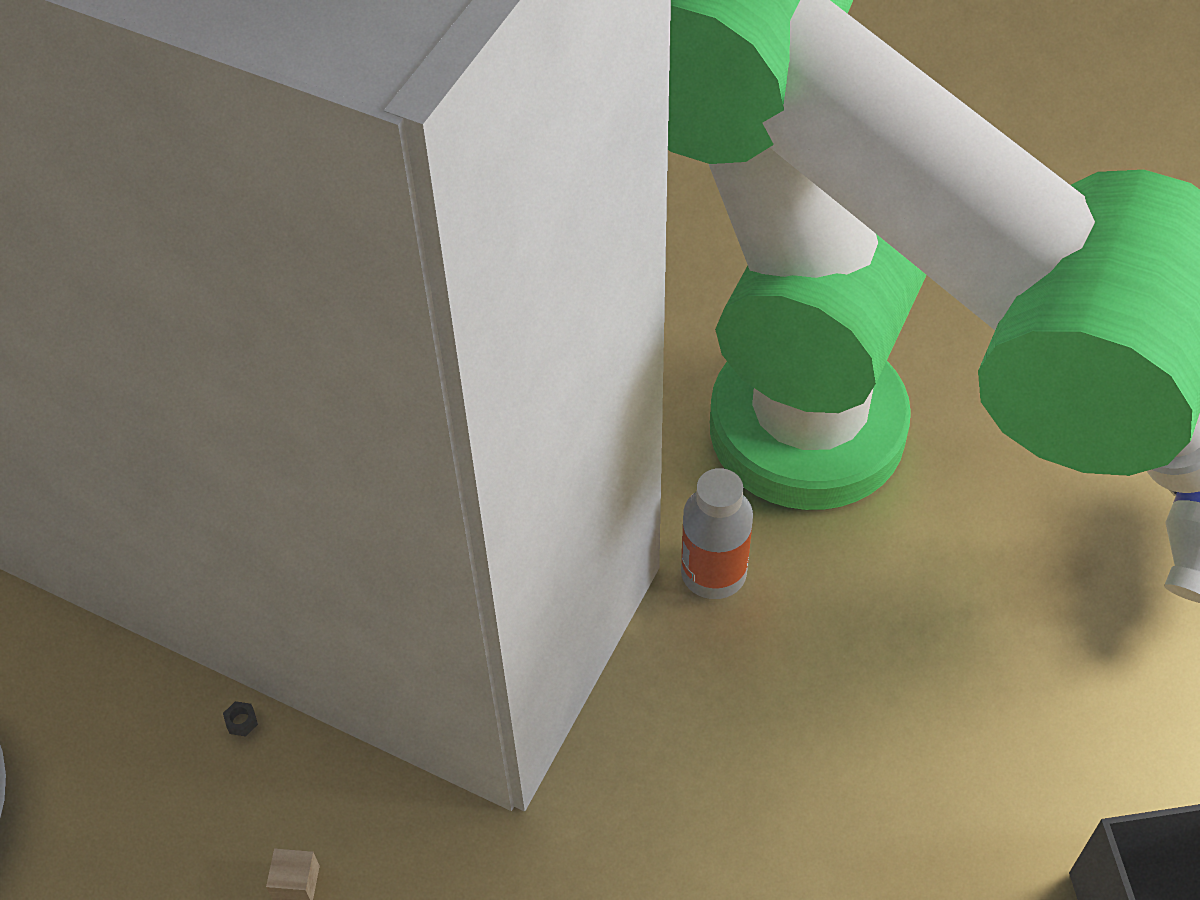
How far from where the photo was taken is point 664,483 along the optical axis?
1.189 meters

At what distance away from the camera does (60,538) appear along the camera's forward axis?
1.047 meters

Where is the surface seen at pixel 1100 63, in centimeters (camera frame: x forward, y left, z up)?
(143.0, -43.6, 33.7)

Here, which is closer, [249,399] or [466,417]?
[466,417]

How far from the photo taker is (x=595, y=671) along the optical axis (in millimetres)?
1085

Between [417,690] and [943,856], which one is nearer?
[417,690]

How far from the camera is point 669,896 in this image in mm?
1015

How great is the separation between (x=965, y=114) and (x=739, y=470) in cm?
36.7

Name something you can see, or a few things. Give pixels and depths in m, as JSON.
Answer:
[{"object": "nut", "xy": [237, 711], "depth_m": 1.087}]

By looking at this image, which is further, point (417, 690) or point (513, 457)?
point (417, 690)

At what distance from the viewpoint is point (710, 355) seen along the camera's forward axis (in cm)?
125.5

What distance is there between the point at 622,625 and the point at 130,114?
575mm

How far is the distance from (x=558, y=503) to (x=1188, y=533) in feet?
1.448

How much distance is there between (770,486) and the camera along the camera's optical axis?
1.158 meters

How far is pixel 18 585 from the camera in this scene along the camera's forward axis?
3.776 feet

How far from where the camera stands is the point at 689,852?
1031mm

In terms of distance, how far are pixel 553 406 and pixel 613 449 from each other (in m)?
0.133

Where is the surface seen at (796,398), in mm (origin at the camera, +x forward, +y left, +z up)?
(1086, -130, 34)
